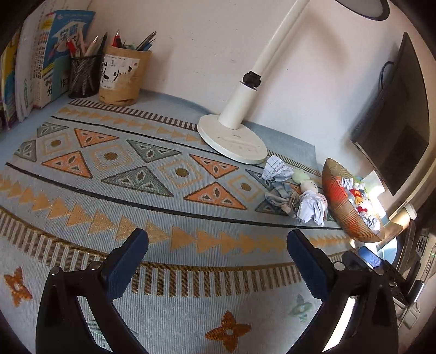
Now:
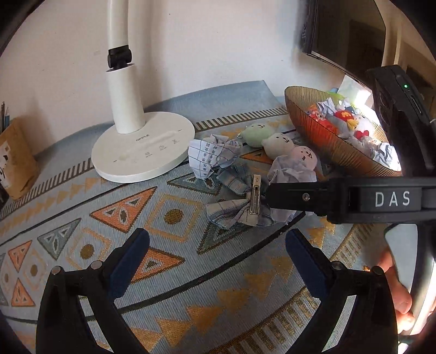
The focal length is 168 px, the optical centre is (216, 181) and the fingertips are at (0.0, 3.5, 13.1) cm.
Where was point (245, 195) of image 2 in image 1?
[286, 198]
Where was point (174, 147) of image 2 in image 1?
[255, 153]
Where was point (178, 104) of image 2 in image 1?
[257, 129]
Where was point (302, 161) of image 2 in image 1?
[321, 200]
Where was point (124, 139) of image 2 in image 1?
[224, 129]
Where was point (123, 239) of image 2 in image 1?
[213, 180]
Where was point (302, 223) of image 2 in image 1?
[306, 231]
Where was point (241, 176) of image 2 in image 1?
[286, 189]
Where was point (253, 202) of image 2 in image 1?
[289, 203]
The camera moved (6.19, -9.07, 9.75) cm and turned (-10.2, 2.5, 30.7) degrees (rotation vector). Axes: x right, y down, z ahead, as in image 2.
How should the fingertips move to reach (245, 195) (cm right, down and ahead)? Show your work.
Match in image 1: (286, 198)
Lens distortion: small
With the camera's turn undone = (286, 198) rotated by (10.2, -2.5, -30.7) degrees = (270, 133)
Parallax in y = 133 − 195 = -62 px
Pixels from centre = 133 − 181 = -48 px
Depth = (focal length × move down − pixels from centre × move ahead) / parallax = (168 × (-9.07) − (-48) × 9.75) / (-62) = (-1523.76 − (-468)) / (-62) = -1055.76 / (-62) = 17.0 cm
Right of the camera = (x − centre x) × depth / focal length = (245 − 216) × 17.0 / 168 = 2.9 cm
Down from the camera = (y − centre y) × depth / focal length = (195 − 181) × 17.0 / 168 = 1.4 cm
From the fingertips = (right, down, depth) − fingertips = (2.9, 1.4, 17.0) − (0.0, 3.5, 13.1) = (2.9, -2.1, 3.9) cm
Between the fingers? no
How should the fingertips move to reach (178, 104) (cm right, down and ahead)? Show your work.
Match in image 1: (257, 129)
Lens distortion: too large to triangulate
Depth ≈ 30.1 cm
Right of the camera ≈ -7.4 cm
Down from the camera ≈ -15.2 cm
From the fingertips = (right, down, depth) − fingertips = (-7.4, -15.2, 30.1) − (0.0, 3.5, 13.1) = (-7.4, -18.7, 17.0) cm
Between the fingers? no
